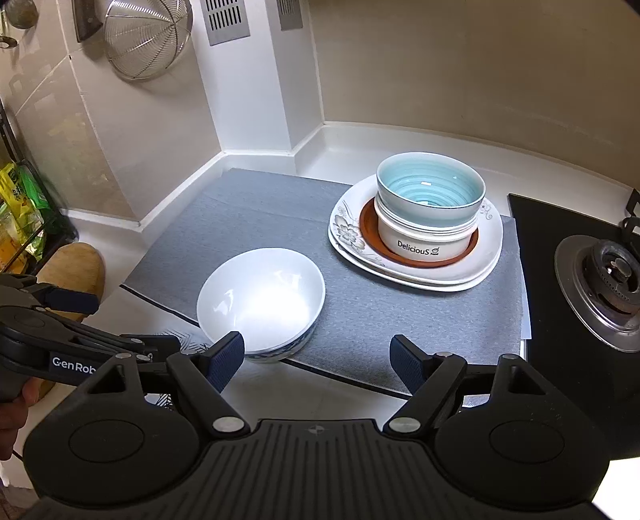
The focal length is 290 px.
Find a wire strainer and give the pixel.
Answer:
[147, 36]

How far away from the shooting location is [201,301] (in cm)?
26.0

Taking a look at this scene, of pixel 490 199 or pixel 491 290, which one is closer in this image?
pixel 491 290

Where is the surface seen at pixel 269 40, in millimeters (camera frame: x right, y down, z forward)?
(-71, -329, 334)

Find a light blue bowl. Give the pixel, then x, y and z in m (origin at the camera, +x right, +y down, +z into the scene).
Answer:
(430, 190), at (0.134, -0.094, 0.331)

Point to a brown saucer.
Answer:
(368, 236)

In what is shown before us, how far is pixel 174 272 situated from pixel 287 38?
0.393 metres

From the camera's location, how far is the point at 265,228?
1.348ft

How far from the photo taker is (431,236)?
285mm

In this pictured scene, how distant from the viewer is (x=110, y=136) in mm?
292

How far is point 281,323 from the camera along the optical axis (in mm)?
290

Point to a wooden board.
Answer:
[72, 268]

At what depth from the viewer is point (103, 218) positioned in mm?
416

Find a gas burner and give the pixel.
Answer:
(612,284)

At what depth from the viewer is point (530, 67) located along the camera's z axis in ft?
1.038

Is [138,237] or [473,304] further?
[138,237]

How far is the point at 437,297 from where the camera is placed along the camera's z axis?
300 mm

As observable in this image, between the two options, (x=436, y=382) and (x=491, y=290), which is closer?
(x=436, y=382)

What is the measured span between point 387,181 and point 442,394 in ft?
0.948

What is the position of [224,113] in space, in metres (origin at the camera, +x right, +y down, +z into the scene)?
(-0.162, -0.269, 0.450)

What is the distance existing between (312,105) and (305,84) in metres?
0.050

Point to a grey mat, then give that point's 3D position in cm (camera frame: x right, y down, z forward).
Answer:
(380,312), at (6.4, 4.4, 29.9)

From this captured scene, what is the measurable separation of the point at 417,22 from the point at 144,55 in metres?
0.416
